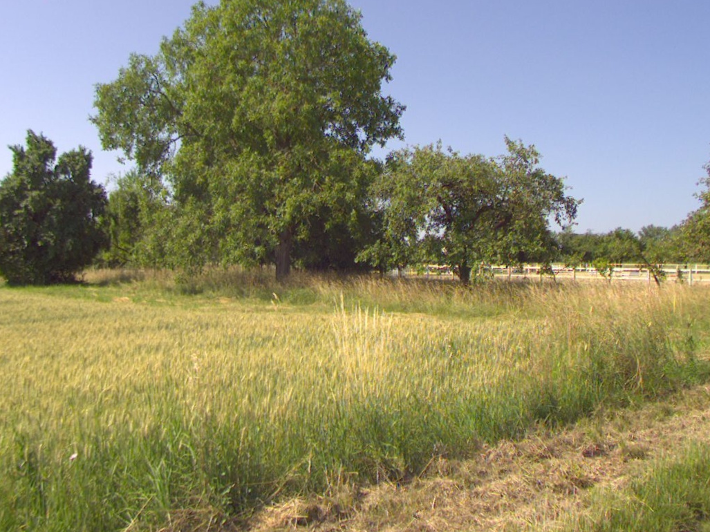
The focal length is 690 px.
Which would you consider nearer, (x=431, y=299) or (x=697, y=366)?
(x=697, y=366)

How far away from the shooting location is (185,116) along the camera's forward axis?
98.1ft

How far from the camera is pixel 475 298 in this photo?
22613 mm

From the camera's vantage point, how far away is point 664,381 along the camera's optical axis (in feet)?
24.2

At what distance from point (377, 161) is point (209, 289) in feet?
30.5

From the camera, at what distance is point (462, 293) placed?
23.0m

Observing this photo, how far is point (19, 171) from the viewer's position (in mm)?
32903

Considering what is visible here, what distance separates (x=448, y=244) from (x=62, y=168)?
20896 mm

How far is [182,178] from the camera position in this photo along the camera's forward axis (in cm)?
2867

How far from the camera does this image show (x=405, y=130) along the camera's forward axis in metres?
33.6

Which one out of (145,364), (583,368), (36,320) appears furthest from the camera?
(36,320)

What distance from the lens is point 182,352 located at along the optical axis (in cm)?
739

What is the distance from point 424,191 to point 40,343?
16968 mm

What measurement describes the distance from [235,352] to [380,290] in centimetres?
1705

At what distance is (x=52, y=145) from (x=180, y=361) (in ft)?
103

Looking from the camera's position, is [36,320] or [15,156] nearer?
[36,320]

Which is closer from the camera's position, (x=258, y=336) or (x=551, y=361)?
(x=551, y=361)

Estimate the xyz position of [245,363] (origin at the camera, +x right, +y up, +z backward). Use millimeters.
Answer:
(-1116, -939, -6818)

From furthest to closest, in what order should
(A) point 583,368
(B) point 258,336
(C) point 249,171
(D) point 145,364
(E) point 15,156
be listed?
(E) point 15,156, (C) point 249,171, (B) point 258,336, (A) point 583,368, (D) point 145,364

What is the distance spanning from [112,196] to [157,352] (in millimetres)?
39257

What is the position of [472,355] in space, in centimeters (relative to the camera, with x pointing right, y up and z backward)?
(120, -89, -731)

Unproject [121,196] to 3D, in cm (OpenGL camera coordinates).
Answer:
(-1575, 449, -4474)

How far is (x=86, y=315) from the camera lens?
12845 millimetres
